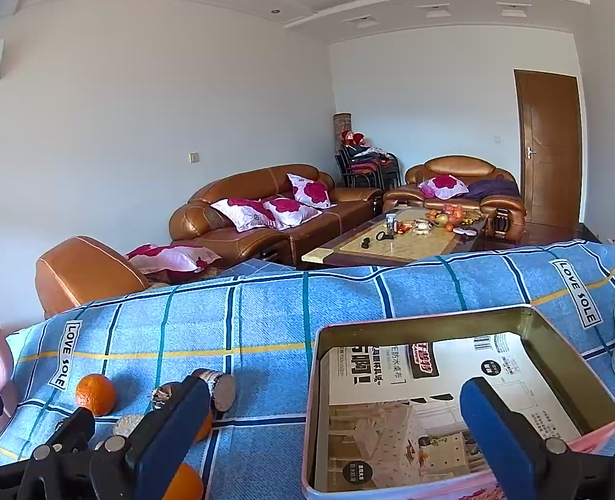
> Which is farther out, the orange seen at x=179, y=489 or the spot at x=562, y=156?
the spot at x=562, y=156
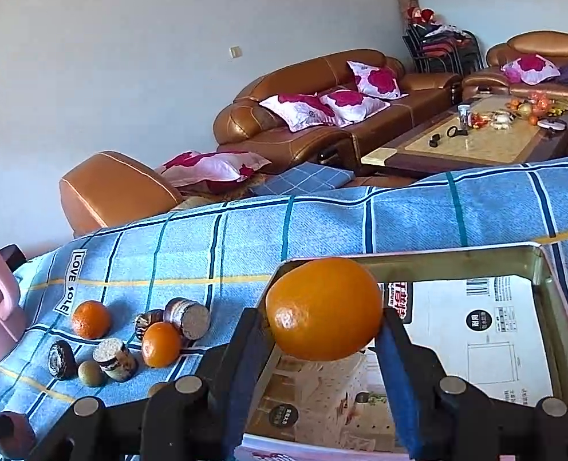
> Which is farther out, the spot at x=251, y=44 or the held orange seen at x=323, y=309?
the spot at x=251, y=44
